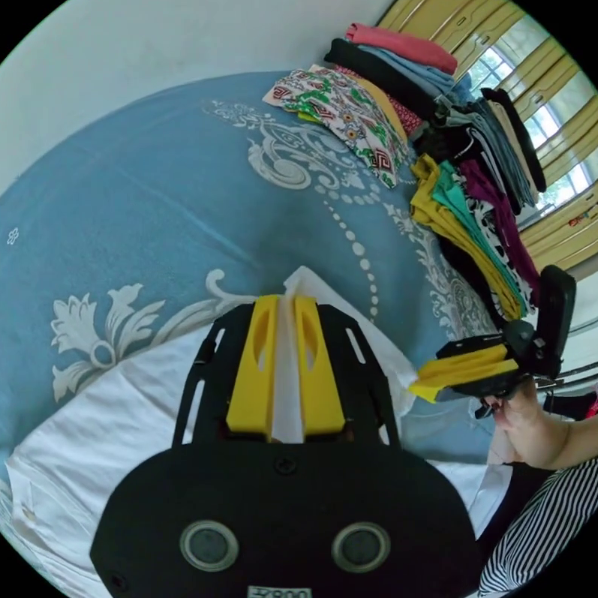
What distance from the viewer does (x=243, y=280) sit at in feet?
0.665

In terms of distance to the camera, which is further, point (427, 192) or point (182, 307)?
point (427, 192)

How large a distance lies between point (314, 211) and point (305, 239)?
53mm

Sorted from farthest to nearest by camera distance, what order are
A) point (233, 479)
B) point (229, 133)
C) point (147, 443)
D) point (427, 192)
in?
point (427, 192) > point (229, 133) > point (147, 443) > point (233, 479)

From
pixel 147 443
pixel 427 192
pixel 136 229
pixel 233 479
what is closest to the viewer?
pixel 233 479

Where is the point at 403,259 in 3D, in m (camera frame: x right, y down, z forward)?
(0.167, -0.063, 0.314)

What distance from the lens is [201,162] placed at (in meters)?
0.226

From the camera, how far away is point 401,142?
19.02 inches

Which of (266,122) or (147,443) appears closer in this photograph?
(147,443)

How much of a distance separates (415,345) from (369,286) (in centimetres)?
11.0

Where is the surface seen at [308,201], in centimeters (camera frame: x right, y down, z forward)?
(1.3, -13.3, 27.3)

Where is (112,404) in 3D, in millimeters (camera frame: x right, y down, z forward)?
(-147, 83, 112)

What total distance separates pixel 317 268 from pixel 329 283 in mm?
22

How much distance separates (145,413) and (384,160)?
516 millimetres

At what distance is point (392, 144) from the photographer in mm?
392

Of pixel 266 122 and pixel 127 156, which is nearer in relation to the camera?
pixel 127 156

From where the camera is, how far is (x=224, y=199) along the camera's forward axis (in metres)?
0.222

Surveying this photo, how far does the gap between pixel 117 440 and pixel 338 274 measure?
0.282 metres

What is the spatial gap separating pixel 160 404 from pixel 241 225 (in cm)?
19.3

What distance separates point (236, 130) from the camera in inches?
10.67

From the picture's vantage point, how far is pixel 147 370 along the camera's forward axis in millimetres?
134

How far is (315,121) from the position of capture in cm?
35.7

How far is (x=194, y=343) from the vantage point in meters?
0.162
